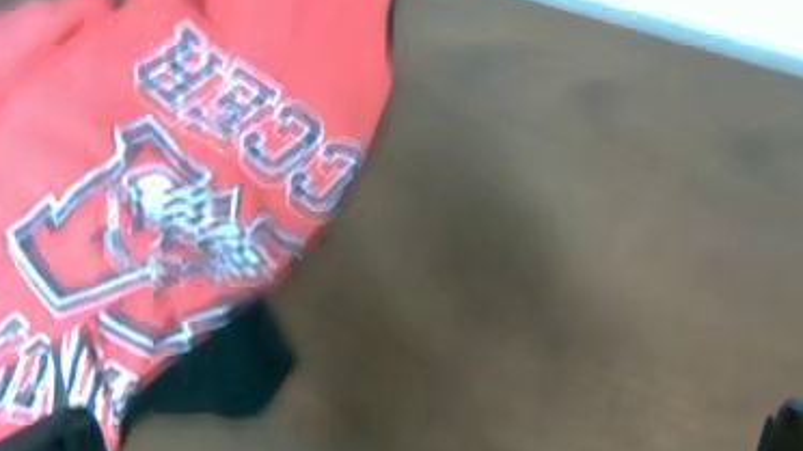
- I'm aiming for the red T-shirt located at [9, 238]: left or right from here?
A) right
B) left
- B
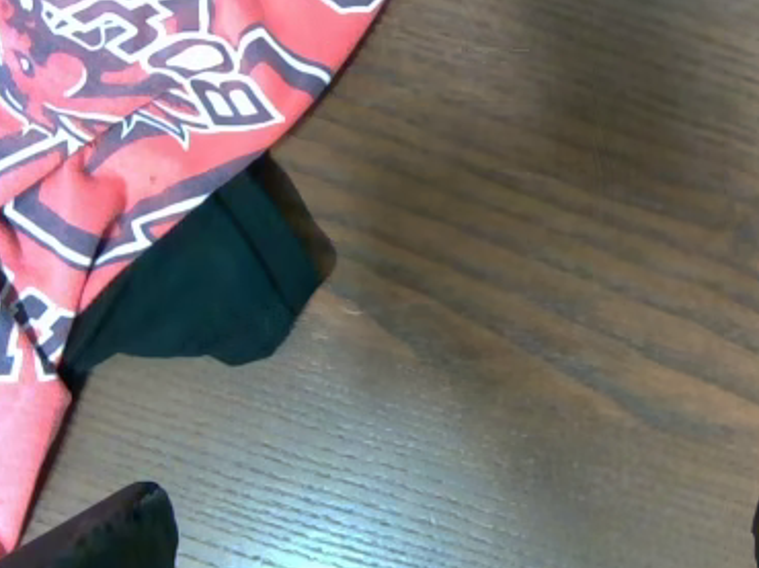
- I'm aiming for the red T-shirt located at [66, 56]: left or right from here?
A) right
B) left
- B
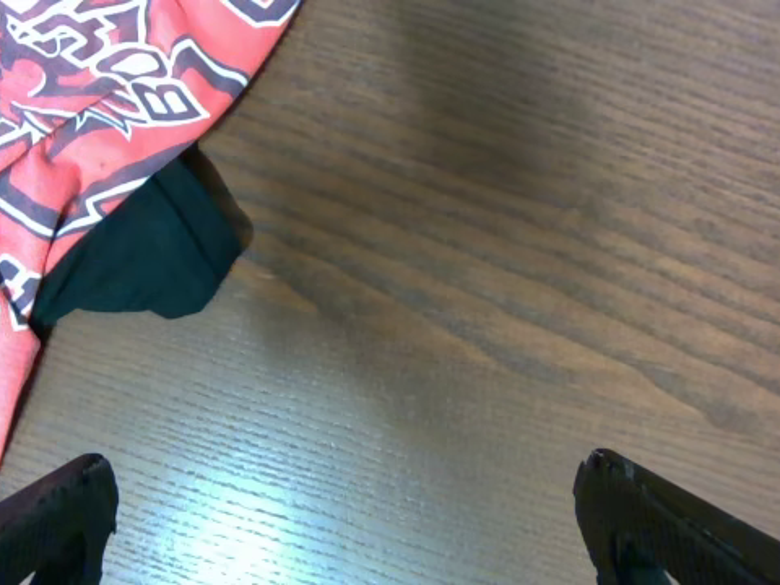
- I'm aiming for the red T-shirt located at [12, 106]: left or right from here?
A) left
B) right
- A
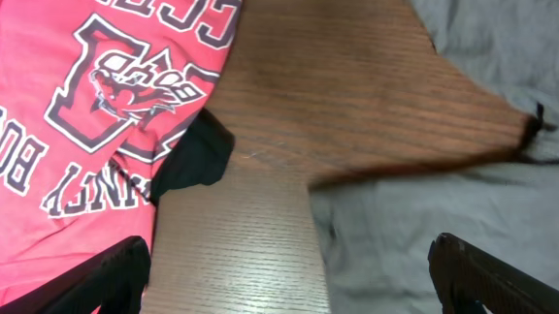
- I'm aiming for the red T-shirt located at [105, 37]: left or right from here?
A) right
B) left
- B
